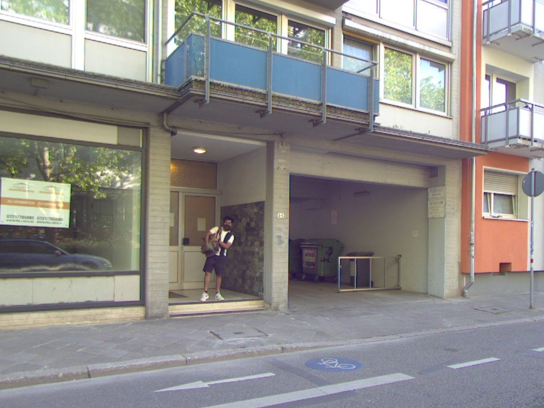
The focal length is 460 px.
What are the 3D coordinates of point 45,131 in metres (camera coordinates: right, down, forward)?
(-3.65, -1.11, 7.52)

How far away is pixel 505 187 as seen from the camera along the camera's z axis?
13929 millimetres

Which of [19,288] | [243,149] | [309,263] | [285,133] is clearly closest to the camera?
[19,288]

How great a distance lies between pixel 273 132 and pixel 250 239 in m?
2.23

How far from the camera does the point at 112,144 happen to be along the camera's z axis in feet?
26.3

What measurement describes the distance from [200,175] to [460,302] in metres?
6.95

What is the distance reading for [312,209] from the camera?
57.1 ft

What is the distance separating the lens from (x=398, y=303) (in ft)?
34.6

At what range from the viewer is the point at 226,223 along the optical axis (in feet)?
30.7

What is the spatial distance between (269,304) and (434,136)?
17.2ft

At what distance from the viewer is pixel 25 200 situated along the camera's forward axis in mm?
7327

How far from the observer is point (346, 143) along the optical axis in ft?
34.8

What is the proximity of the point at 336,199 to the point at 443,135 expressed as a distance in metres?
5.78

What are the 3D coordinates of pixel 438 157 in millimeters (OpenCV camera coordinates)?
(4301, -1149, 12205)

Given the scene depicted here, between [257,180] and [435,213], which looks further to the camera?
[435,213]

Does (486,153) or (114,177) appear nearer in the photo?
(114,177)

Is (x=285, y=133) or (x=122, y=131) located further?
(x=285, y=133)

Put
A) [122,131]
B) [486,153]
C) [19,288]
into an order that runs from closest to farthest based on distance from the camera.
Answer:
[19,288] < [122,131] < [486,153]

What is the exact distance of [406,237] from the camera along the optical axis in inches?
529

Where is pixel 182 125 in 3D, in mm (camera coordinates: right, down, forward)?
(-1657, -1394, 8720)

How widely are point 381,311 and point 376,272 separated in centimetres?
502

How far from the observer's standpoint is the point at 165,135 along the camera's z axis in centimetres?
842

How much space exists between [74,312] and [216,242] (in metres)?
2.90
